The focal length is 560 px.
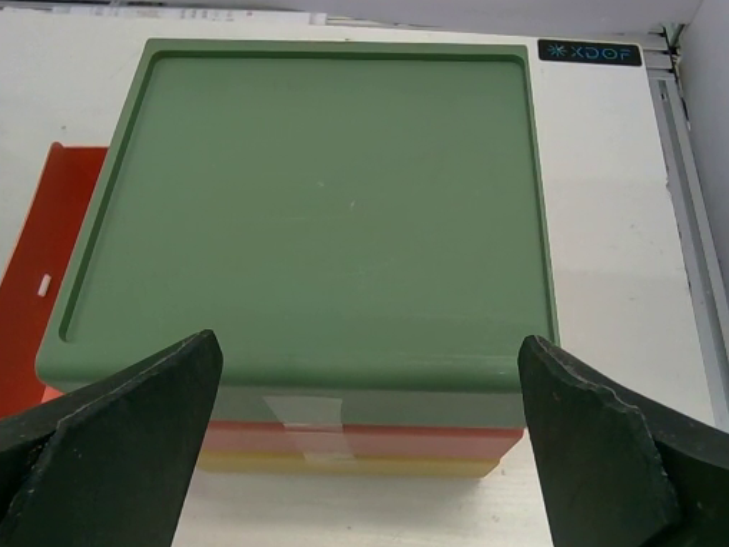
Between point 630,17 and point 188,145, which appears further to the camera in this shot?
point 630,17

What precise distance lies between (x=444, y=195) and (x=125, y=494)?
180 mm

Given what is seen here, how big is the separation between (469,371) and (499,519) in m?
0.229

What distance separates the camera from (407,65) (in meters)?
0.287

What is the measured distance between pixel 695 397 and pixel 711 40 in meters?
0.387

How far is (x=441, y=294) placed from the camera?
22.2 cm

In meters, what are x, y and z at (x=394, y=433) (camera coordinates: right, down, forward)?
(0.015, 0.077, 0.270)

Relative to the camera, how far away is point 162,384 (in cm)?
11.6

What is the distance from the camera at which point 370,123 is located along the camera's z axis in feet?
0.881

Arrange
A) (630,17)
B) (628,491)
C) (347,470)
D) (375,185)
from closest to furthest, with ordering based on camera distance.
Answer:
1. (628,491)
2. (375,185)
3. (347,470)
4. (630,17)

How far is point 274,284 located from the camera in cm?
22.9

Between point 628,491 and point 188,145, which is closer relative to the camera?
point 628,491

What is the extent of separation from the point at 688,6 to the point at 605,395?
68.0 cm

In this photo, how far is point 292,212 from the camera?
246 millimetres

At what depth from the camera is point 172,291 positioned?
0.230m

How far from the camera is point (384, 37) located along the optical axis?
62.5cm

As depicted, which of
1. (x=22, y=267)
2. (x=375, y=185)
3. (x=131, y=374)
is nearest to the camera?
(x=131, y=374)

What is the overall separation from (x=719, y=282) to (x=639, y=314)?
0.335ft

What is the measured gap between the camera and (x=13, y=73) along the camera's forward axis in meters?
0.617

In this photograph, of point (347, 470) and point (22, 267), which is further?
point (347, 470)

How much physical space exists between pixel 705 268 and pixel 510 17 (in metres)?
0.359

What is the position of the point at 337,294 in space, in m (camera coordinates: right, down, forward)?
(-0.011, 0.008, 0.225)

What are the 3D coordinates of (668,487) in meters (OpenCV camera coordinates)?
(0.039, 0.028, 0.070)
